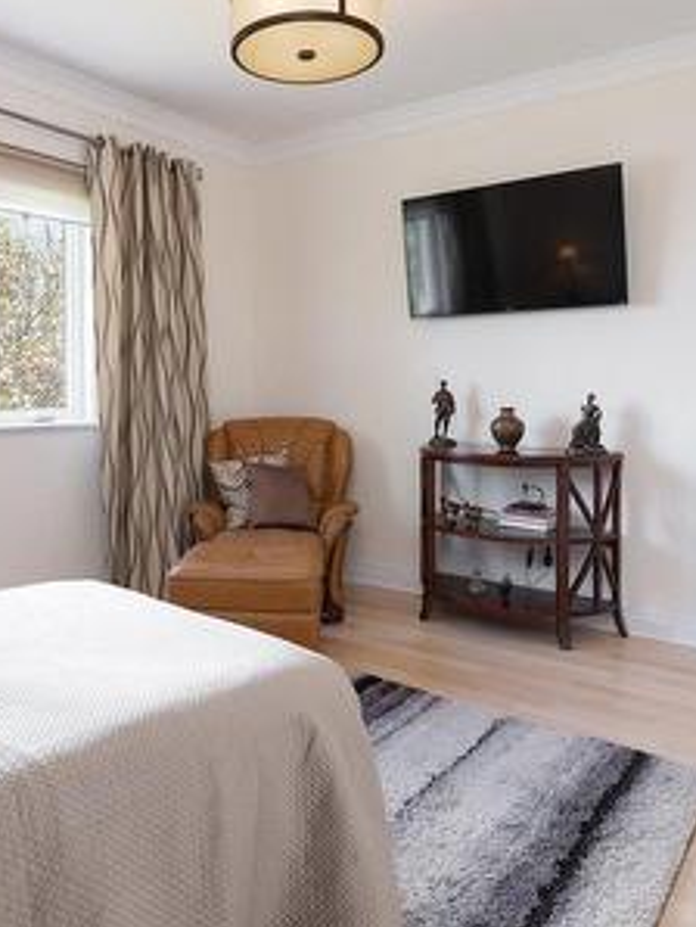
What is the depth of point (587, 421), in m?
3.393
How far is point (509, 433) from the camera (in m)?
3.506
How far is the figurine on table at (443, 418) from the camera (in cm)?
376.8
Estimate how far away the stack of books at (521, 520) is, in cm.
346.0
